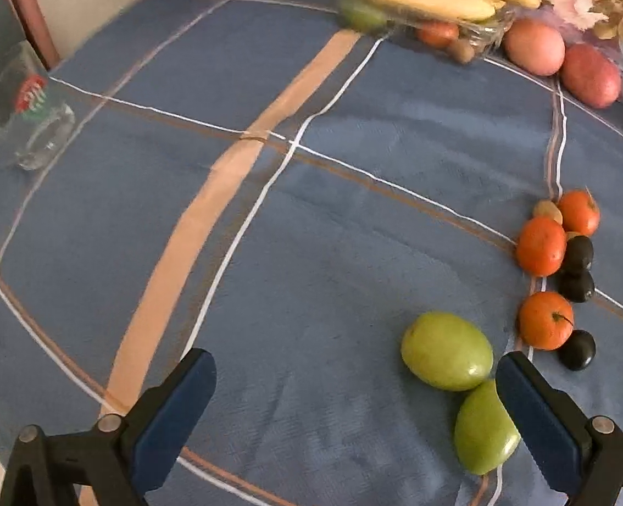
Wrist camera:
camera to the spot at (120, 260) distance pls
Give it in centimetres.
21.0 centimetres
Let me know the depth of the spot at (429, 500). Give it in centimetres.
14.1 centimetres
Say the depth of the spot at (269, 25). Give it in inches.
12.4 inches
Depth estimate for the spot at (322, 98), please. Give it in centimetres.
25.8 centimetres
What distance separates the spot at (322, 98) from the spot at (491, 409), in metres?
0.253 metres
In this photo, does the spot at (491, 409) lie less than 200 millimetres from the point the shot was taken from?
yes
